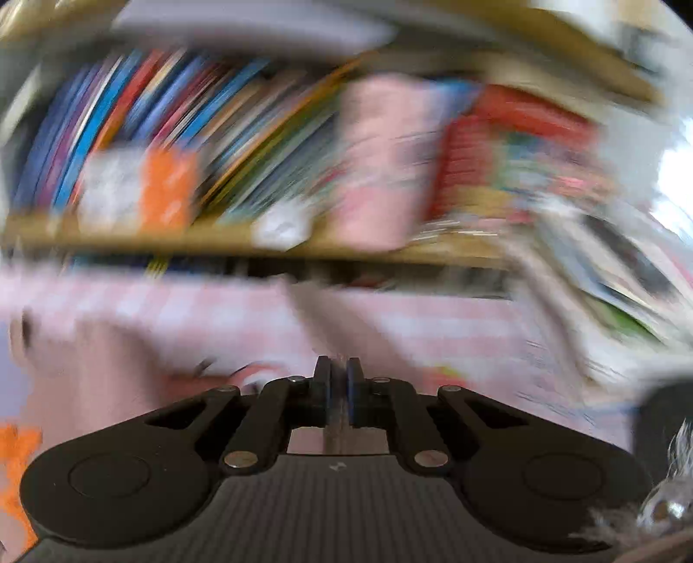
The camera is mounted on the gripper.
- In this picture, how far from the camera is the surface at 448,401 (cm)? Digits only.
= 7.6
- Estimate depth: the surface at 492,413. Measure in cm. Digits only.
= 7.2
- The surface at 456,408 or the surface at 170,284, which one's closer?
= surface at 456,408
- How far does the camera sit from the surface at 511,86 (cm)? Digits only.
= 29.3
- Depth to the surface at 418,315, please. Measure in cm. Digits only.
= 30.1
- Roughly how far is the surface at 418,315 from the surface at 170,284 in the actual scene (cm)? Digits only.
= 24.8
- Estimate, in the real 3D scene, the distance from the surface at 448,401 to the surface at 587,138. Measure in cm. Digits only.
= 48.0
